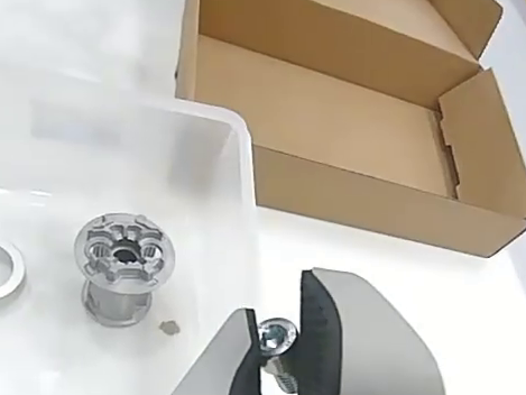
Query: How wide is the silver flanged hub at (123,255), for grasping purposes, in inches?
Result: 2.0 inches.
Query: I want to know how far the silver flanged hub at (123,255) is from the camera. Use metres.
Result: 0.314 metres.
